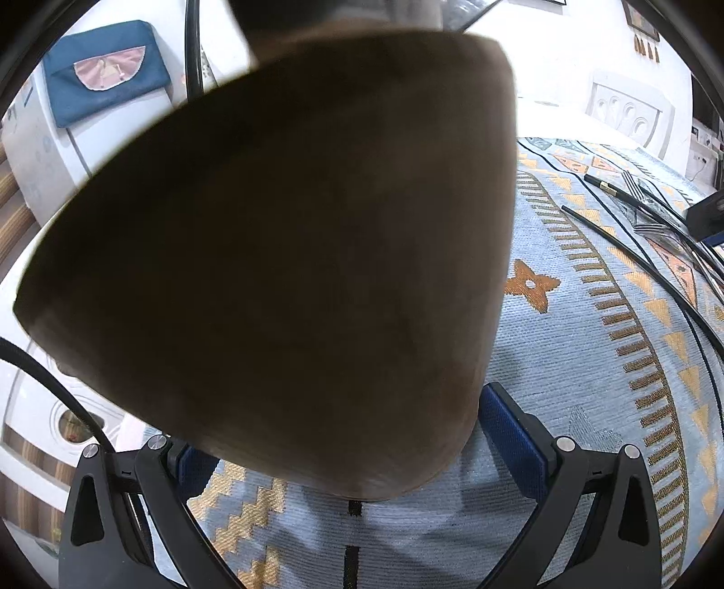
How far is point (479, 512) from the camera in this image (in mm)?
80

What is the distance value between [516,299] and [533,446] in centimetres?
9.5

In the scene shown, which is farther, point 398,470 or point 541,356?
point 541,356

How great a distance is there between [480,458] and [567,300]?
4.02 inches

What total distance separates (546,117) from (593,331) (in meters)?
0.596

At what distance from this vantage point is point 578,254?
5.73 inches

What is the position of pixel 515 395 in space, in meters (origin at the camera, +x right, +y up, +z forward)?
(0.071, -0.042, 0.107)

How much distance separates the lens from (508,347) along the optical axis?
12.4 centimetres

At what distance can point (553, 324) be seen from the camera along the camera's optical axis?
0.123 meters

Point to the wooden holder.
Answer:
[289, 235]

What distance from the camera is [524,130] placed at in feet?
1.140

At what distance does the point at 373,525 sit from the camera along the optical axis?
8.7 cm

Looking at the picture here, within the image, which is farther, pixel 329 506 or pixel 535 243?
pixel 535 243

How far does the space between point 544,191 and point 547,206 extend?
3.0 centimetres

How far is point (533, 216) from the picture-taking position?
0.597ft

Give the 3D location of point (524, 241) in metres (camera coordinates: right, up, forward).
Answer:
(0.117, 0.043, 0.167)

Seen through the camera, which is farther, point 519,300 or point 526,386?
point 519,300

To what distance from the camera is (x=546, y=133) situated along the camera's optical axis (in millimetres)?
332
